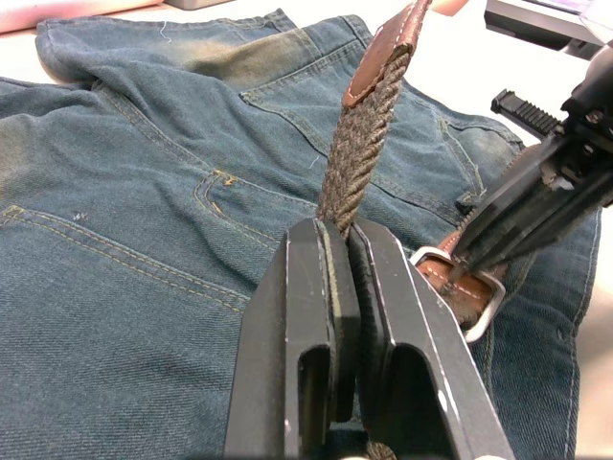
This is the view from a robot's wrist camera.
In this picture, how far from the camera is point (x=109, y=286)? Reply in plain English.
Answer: Point (x=109, y=286) sits about 0.179 m away.
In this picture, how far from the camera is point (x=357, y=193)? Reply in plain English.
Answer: Point (x=357, y=193) sits about 0.086 m away.
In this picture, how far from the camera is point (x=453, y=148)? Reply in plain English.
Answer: Point (x=453, y=148) sits about 0.334 m away.
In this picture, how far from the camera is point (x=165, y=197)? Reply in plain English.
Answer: Point (x=165, y=197) sits about 0.230 m away.
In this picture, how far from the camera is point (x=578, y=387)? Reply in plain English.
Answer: Point (x=578, y=387) sits about 0.179 m away.
